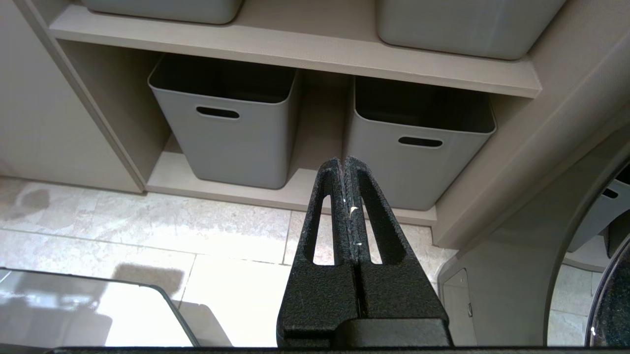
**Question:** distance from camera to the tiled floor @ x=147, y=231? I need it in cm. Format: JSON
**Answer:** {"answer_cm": 75.6}

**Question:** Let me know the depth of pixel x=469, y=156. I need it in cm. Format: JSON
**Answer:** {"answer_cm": 59.7}

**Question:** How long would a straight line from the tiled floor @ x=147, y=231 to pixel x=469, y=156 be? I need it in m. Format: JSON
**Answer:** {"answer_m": 0.728}

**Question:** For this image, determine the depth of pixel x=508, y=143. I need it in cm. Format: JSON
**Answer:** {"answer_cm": 52.2}

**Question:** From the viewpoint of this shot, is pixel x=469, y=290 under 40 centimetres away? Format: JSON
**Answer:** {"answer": false}

